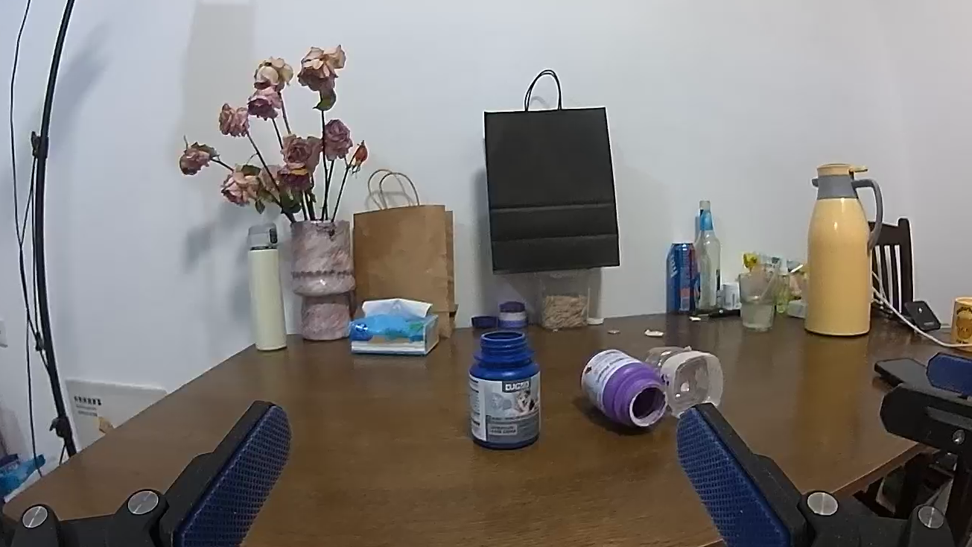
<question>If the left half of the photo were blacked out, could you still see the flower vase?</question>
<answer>No.</answer>
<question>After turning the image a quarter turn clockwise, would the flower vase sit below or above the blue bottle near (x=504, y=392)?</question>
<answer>Above.</answer>
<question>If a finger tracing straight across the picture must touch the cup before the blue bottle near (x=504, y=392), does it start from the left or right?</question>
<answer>Right.</answer>
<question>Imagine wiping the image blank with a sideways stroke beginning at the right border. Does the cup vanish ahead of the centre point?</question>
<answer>Yes.</answer>
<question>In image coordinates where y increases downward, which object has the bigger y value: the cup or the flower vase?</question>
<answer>The cup.</answer>
